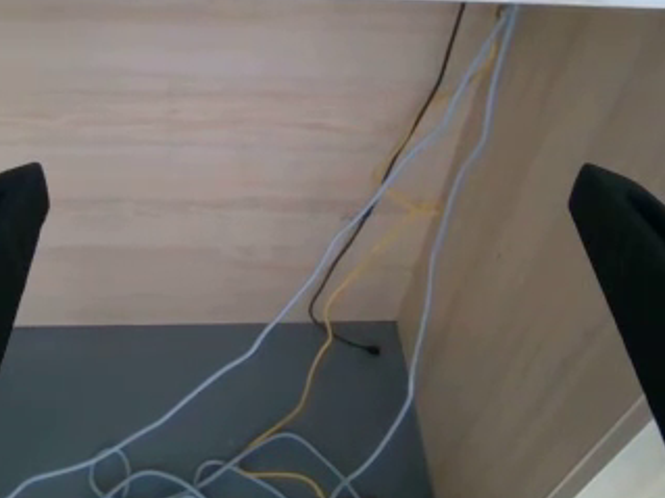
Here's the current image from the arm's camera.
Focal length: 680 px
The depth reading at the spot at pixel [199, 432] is 44.8 inches.
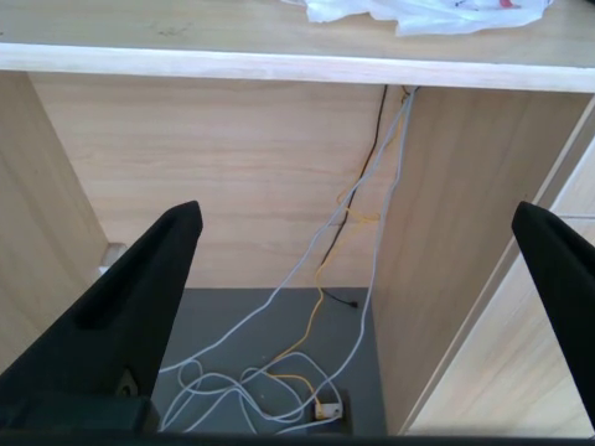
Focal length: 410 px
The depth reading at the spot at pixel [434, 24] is 11.2 inches.
